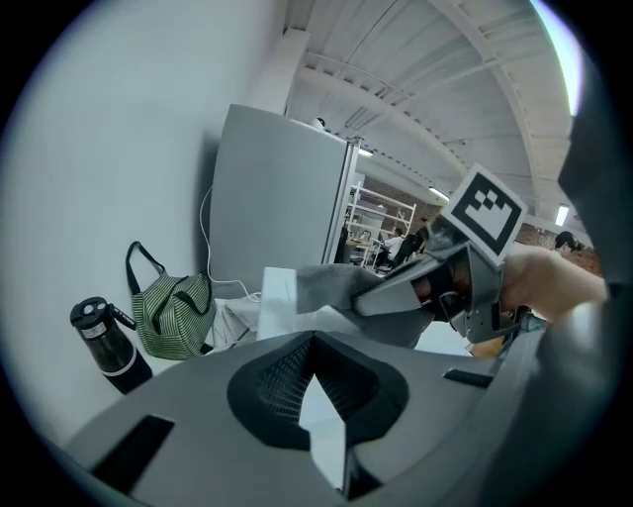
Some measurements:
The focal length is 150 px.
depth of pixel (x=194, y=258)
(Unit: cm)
59.3 centimeters

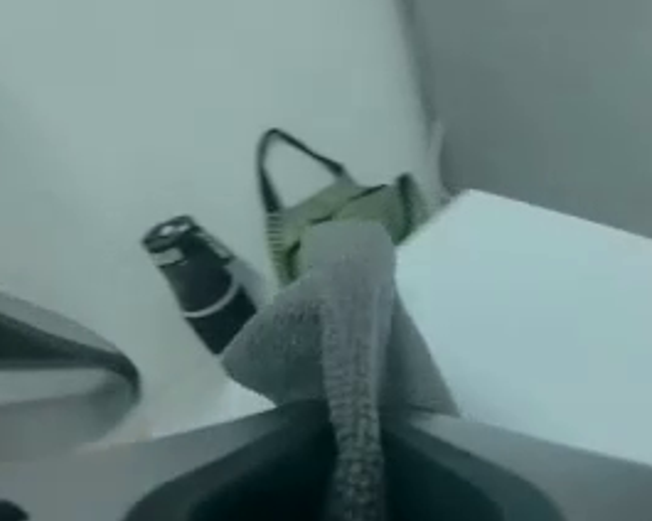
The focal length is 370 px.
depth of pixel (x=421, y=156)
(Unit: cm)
76.7 centimeters

